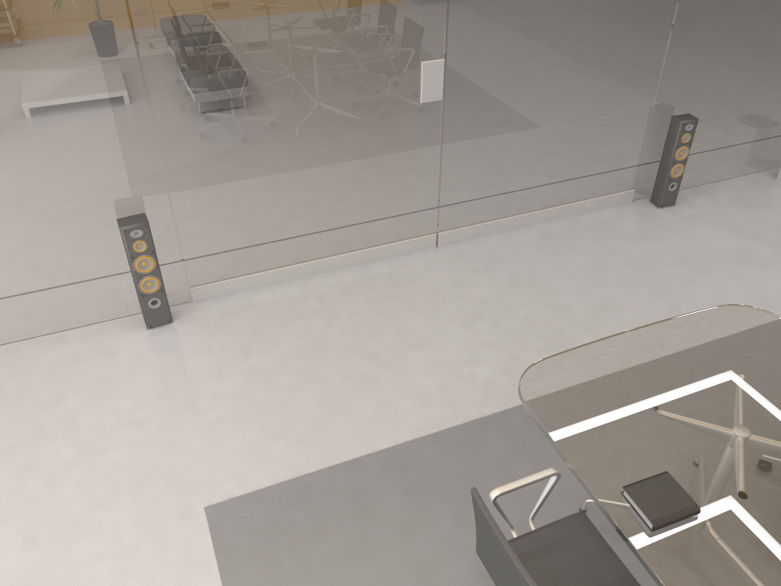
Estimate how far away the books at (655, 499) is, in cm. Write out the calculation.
Edge pixels: (644, 478), (676, 527)
Real size: about 18.7 cm
Apparent size = sqrt((676 - 644)^2 + (527 - 478)^2) = 59 px
Focal length: about 680 px
Distance from the camera = focal length * real size / apparent size = 680 * 18.7 / 59 = 215.5 cm
